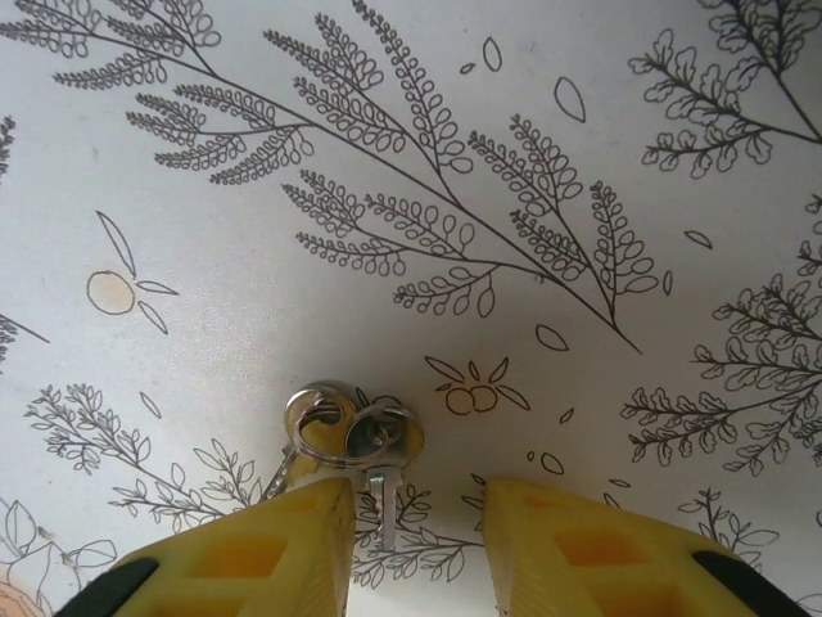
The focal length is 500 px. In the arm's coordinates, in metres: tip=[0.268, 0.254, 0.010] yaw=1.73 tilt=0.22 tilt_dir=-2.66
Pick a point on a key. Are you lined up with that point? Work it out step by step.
Key: at (378, 424)
Spot straight below the gripper: (421, 499)
Offset right in the picture ≈ -0.007 m
Offset up in the picture ≈ 0.016 m
Picture right, in the arm's axes = (cos(yaw), sin(yaw)) = (cos(1.73), sin(1.73)) = (-0.159, 0.987)
Picture up, in the arm's axes = (-sin(yaw), cos(yaw)) = (-0.987, -0.159)
Move = offset right × picture right + offset up × picture up = -0.007 × (-0.159, 0.987) + 0.016 × (-0.987, -0.159) = (-0.015, -0.009) m
Target = tip + move = (0.268, 0.254) + (-0.015, -0.009) = (0.253, 0.245) m
Length of the move = √((-0.015)² + (-0.009)²) = 0.017 m
Lined up (within 0.02 m)? 0.017 < 0.02, so yes
